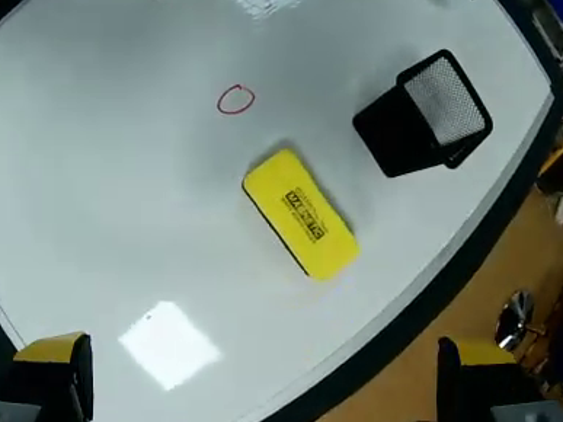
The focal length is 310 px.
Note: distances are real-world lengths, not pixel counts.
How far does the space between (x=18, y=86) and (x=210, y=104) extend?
23.4 centimetres

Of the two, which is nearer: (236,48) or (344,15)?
(236,48)

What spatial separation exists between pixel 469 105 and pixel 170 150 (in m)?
0.267

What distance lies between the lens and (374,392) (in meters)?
0.297

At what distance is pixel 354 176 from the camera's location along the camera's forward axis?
28.9cm

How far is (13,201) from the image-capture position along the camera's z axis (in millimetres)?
227

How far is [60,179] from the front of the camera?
0.239 metres

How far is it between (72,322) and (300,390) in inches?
9.45

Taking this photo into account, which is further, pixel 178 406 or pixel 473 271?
pixel 473 271

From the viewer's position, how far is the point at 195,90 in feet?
0.868

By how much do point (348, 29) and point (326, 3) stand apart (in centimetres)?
4.2

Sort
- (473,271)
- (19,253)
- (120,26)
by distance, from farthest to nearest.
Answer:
(473,271)
(120,26)
(19,253)

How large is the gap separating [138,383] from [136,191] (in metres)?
0.191

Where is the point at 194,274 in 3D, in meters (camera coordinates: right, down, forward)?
(-0.077, 0.056, 0.260)

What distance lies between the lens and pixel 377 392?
0.978ft

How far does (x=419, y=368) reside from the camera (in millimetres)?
308

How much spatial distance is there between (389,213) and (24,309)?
396 mm

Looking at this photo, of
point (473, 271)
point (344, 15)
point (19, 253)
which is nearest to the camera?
point (19, 253)

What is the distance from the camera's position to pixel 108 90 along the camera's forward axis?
24.9 centimetres

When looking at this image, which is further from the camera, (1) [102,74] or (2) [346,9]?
(2) [346,9]

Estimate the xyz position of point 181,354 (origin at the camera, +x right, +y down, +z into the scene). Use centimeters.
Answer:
(-9.3, 13.6, 25.6)

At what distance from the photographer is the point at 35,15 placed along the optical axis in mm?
228

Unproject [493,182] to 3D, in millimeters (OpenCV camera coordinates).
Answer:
(273, -35, 324)
